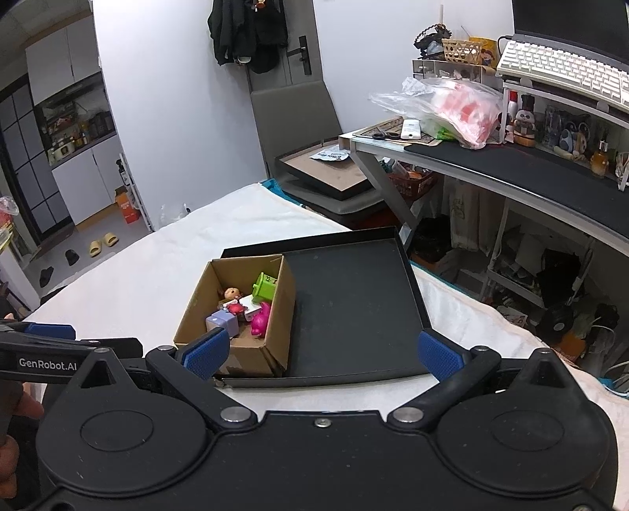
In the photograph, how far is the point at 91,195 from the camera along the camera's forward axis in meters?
2.04

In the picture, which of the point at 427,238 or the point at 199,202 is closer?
the point at 427,238

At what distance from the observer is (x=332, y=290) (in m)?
0.55

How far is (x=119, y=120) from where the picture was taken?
1203mm

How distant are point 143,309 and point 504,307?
91.9 centimetres

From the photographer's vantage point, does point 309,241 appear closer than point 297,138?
Yes

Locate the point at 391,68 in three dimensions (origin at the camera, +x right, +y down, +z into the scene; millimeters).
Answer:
(243, -676, 860)

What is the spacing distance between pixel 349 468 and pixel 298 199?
0.93 m

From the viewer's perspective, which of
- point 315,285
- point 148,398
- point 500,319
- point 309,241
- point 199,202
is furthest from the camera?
point 199,202

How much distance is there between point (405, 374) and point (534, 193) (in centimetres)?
32.8

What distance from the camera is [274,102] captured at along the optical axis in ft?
3.28

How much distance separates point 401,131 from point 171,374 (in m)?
0.65

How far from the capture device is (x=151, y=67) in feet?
3.81

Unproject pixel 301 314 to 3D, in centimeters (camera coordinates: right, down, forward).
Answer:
(-3.7, 9.6, 50.9)

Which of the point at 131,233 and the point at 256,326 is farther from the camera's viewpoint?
the point at 131,233

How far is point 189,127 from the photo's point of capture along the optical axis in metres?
1.49

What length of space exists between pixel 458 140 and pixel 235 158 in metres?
1.58

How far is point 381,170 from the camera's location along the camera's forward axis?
0.70 m

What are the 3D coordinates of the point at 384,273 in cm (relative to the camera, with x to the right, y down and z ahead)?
(11.9, 2.7, 55.8)

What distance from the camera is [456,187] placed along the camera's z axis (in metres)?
0.75

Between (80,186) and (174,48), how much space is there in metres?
1.65

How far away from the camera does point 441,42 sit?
57.4 cm

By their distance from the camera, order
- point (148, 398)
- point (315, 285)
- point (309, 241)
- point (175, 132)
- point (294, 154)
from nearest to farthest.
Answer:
point (148, 398) → point (315, 285) → point (309, 241) → point (294, 154) → point (175, 132)
